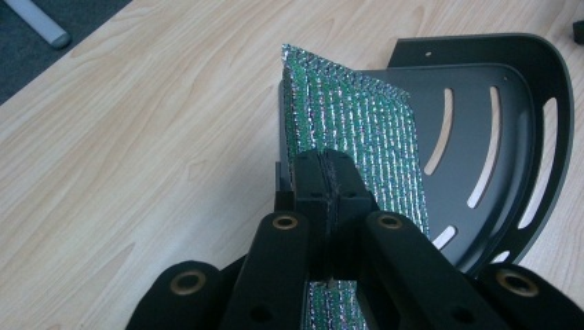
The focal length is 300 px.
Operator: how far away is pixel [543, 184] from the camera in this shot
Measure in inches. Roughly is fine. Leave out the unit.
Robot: 9
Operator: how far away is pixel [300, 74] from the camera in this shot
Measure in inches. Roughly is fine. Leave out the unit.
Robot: 5
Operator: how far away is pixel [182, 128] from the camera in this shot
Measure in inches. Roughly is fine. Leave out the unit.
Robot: 10
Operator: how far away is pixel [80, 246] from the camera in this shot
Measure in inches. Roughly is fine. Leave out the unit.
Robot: 9
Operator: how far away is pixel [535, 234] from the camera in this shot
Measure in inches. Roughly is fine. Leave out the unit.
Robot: 7
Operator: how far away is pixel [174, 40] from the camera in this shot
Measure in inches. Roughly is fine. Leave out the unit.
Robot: 12
